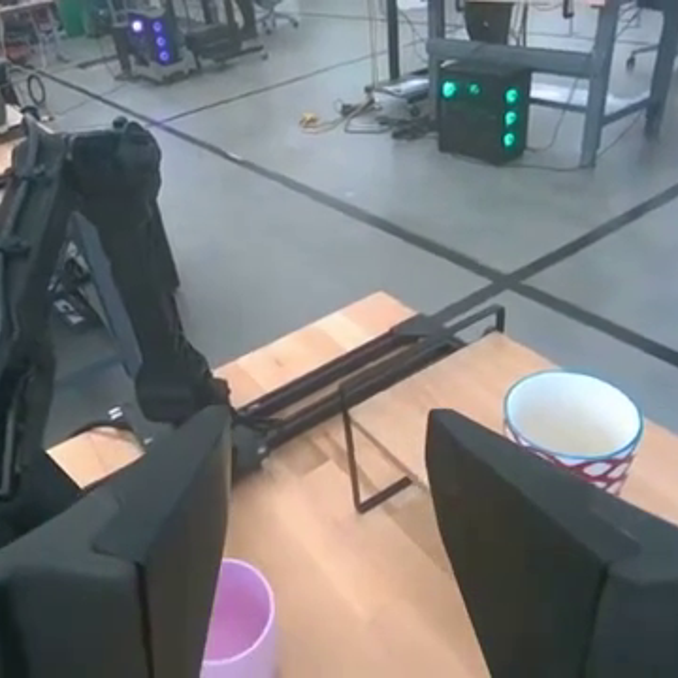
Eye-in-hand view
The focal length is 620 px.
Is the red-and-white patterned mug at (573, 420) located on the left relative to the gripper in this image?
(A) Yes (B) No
(B) No
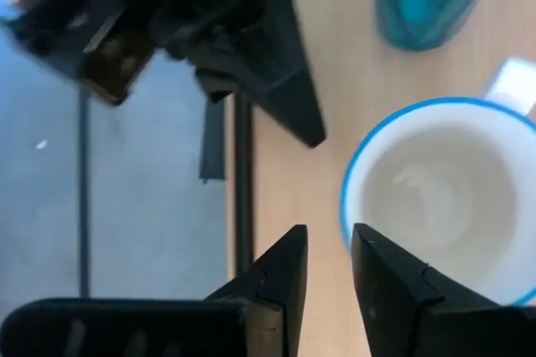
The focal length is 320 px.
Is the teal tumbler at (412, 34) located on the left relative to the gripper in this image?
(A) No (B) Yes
(A) No
